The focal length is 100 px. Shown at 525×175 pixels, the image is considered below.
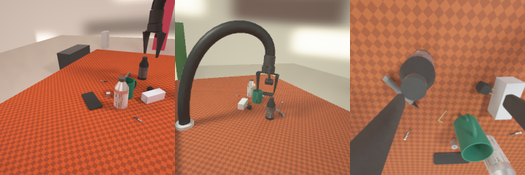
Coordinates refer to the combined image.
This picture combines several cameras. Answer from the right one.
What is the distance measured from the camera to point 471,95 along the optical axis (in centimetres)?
29.7

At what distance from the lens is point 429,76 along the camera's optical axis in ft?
0.456

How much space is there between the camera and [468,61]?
252mm

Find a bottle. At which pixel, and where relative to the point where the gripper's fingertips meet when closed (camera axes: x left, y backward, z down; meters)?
(415, 81), offset (0.040, -0.012, -0.018)

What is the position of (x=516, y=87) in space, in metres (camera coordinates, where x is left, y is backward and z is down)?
(-0.178, -0.247, 0.000)

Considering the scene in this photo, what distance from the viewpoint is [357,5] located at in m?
0.186

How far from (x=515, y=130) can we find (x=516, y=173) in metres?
0.309

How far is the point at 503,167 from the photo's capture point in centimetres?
27.0

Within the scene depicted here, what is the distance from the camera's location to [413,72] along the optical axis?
125 millimetres

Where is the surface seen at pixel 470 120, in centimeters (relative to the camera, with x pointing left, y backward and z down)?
(-8.0, -25.6, 8.1)

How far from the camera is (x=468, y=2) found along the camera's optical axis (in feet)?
0.660

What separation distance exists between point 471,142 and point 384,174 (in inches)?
18.35

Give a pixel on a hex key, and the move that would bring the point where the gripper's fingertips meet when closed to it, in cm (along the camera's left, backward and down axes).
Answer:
(442, 115), offset (0.2, -21.9, 7.5)

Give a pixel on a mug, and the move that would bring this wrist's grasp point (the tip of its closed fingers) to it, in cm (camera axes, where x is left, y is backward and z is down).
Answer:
(471, 139), offset (-6.5, -15.5, 11.3)

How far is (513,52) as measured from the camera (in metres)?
0.251

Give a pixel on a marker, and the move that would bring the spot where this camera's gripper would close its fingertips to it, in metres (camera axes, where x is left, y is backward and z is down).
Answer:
[397, 89], offset (0.117, -0.154, -0.007)

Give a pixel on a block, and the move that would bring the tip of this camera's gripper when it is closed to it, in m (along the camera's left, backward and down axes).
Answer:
[499,95], offset (-0.138, -0.168, 0.008)

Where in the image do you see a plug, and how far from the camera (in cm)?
[484, 88], 25.3 cm

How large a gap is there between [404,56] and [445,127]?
0.843ft
